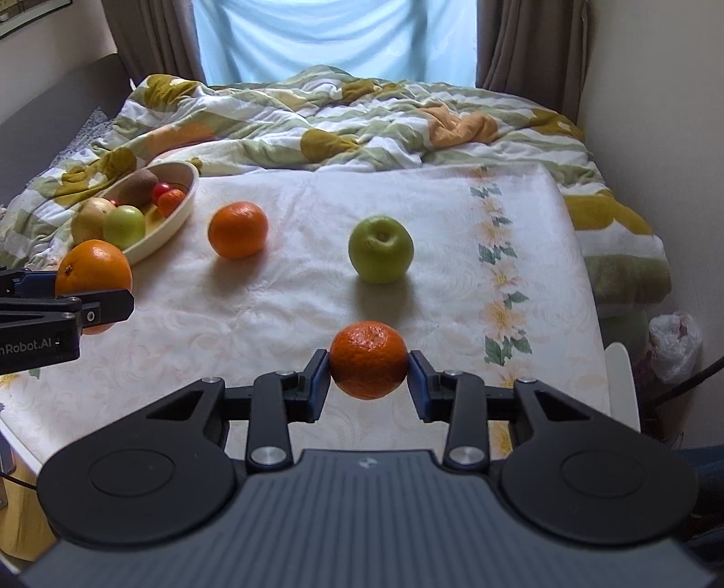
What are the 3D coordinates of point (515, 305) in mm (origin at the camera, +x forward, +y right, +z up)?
(242, 115, -22)

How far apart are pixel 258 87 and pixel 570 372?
1.404 m

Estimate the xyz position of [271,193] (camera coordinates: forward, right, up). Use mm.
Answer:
(356, -105, 93)

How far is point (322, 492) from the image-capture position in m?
0.047

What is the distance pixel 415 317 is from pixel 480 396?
0.536 feet

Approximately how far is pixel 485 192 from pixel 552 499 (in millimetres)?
343

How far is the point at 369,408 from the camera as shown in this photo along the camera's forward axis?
0.201 metres

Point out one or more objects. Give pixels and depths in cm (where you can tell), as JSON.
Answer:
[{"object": "plastic bag", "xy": [674, 339]}, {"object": "small tangerine", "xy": [368, 360], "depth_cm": 12.4}]

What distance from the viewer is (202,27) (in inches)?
43.51

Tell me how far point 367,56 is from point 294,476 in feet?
5.068

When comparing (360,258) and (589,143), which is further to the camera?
(589,143)

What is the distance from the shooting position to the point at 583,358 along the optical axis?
0.647ft

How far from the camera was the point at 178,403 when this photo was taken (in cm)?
7.6

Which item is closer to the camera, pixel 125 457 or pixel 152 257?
pixel 125 457

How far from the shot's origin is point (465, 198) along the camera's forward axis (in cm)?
33.2

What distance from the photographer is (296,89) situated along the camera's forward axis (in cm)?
99.3

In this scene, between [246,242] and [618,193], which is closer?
[246,242]

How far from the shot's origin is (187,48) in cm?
108.4
